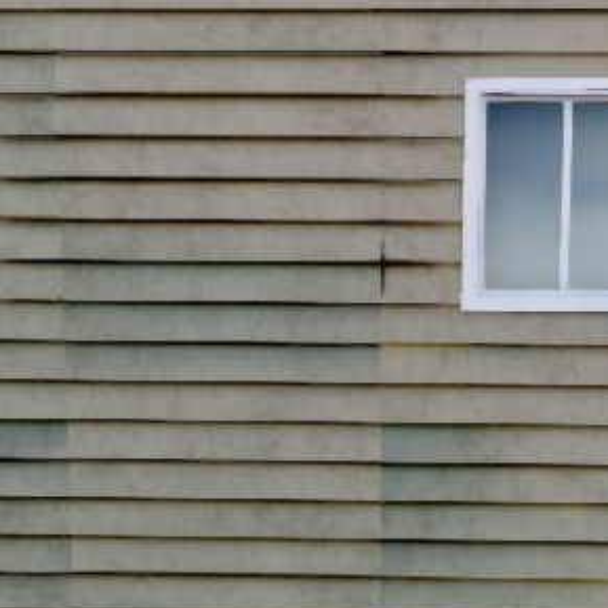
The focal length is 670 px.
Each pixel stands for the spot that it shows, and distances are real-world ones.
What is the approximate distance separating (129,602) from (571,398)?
10.3 ft

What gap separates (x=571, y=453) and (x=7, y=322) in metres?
3.65

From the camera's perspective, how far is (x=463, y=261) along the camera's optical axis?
162 inches

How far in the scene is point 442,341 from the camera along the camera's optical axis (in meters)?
4.12

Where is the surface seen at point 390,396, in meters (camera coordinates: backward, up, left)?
(-4.17, -0.59, -0.56)

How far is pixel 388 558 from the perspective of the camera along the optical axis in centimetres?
413

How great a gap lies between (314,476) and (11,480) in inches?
76.9

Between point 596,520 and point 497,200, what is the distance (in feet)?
6.93

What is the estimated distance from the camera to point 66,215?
4.52m

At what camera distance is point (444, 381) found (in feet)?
13.5

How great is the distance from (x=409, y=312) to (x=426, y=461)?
0.95 m

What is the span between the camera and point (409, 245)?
13.7 feet

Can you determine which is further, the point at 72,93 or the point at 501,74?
the point at 72,93

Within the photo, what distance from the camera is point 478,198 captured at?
412 cm

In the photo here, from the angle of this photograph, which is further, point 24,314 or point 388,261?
point 24,314

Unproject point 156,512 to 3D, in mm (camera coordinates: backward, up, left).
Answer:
(-4391, -1358, 925)

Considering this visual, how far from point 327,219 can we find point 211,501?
193 cm

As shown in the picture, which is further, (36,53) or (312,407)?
(36,53)

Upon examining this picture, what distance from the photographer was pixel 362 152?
4.24m

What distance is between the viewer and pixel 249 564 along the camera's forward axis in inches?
168

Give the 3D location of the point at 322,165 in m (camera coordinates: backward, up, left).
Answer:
(-4.28, 0.83, -0.15)
